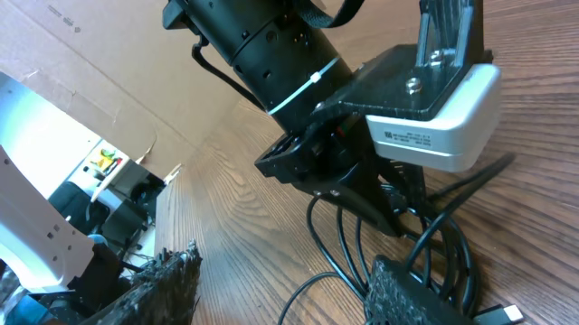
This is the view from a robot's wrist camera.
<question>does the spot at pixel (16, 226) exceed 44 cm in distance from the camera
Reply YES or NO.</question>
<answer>NO.</answer>
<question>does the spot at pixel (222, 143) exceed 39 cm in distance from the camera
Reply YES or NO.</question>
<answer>YES.</answer>
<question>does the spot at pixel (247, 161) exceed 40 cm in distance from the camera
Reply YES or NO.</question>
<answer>YES.</answer>
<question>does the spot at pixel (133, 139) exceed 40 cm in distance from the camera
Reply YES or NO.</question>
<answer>YES.</answer>
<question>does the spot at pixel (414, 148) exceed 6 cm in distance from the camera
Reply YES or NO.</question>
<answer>YES.</answer>
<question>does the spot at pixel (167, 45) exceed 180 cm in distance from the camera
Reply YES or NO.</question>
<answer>NO.</answer>
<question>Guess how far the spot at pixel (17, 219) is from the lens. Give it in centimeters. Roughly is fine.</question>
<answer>About 31 cm.</answer>
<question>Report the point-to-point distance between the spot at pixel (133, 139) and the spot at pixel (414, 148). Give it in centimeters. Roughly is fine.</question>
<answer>~93 cm</answer>
